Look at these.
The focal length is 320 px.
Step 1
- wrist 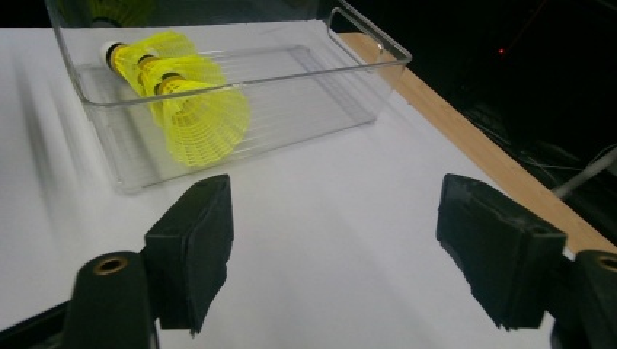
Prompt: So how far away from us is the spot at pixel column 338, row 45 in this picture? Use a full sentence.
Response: Relative to the camera, the spot at pixel column 338, row 45 sits at a depth of 412 millimeters.

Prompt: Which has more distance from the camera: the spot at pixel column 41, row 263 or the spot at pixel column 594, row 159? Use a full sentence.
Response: Of the spot at pixel column 594, row 159 and the spot at pixel column 41, row 263, the one with the larger depth is the spot at pixel column 594, row 159.

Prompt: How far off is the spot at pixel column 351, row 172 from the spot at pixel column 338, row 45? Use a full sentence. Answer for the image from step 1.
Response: A string stretched from the spot at pixel column 338, row 45 to the spot at pixel column 351, row 172 would measure 210 millimeters.

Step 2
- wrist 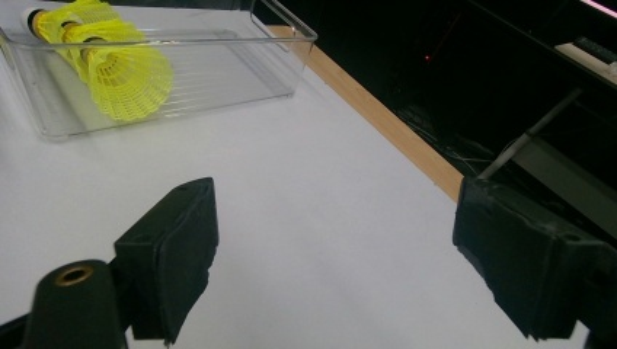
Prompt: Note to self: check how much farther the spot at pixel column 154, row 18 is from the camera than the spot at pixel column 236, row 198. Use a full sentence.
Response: Measured from the camera, the spot at pixel column 154, row 18 sits behind the spot at pixel column 236, row 198 by 128 millimeters.

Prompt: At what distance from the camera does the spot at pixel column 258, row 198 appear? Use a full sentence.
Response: The spot at pixel column 258, row 198 lies at roughly 266 millimeters from the camera.

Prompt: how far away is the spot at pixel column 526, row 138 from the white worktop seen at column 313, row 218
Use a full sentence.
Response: The distance separating the white worktop seen at column 313, row 218 and the spot at pixel column 526, row 138 is roughly 1474 millimeters.

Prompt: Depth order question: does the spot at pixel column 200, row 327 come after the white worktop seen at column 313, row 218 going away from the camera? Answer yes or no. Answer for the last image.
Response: No

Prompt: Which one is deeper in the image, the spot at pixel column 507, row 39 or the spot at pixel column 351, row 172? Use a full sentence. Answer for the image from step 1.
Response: Between the spot at pixel column 351, row 172 and the spot at pixel column 507, row 39, the one lying at greater depth is the spot at pixel column 507, row 39.

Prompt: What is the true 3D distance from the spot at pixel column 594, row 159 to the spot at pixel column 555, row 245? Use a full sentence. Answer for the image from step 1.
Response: Taking depth into account, the spot at pixel column 594, row 159 and the spot at pixel column 555, row 245 are 1674 millimeters apart.

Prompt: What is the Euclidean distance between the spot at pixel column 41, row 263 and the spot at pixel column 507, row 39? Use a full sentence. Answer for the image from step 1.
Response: The Euclidean distance from the spot at pixel column 41, row 263 to the spot at pixel column 507, row 39 measures 1973 millimeters.

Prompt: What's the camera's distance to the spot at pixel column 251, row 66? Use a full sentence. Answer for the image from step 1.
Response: From where the picture was taken, the spot at pixel column 251, row 66 is about 350 millimeters away.

